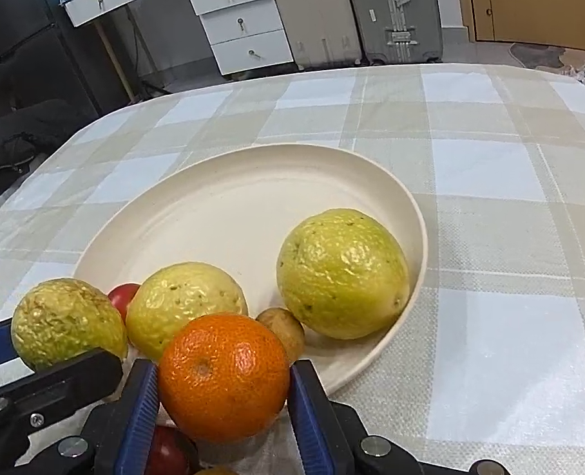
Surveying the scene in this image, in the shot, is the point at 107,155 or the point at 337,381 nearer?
the point at 337,381

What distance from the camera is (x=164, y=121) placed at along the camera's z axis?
43.8 centimetres

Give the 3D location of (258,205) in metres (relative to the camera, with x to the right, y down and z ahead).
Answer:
(-0.023, -0.021, 0.266)

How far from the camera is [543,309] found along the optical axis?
0.171 metres

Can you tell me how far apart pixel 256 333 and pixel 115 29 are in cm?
300.8

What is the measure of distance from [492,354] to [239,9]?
206.6 centimetres

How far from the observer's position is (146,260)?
0.244m

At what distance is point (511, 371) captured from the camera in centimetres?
15.1

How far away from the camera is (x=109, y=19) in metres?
2.309

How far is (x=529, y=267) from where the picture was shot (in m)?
0.192

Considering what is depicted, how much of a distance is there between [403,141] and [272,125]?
12.7 cm

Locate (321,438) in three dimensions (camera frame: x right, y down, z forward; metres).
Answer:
(0.008, 0.044, 0.080)

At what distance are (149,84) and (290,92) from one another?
9.034 feet

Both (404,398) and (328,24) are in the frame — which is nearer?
(404,398)

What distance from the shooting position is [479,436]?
13.4cm

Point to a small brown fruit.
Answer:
(281, 329)

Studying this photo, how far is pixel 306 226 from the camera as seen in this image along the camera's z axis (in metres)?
0.166

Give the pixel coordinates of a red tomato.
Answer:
(125,295)

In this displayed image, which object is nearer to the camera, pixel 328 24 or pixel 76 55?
pixel 328 24
